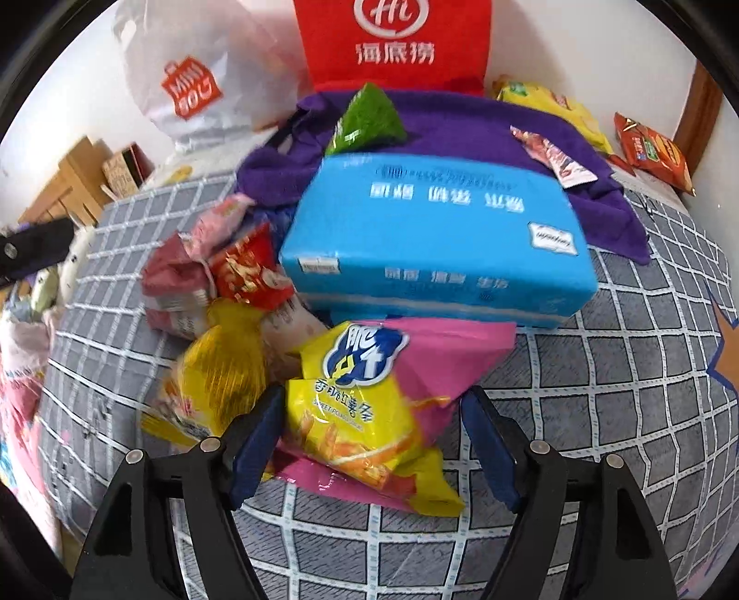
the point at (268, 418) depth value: 9 cm
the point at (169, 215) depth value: 24 cm
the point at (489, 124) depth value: 26 cm
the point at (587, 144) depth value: 20 cm
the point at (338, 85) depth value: 28 cm
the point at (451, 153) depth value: 24 cm
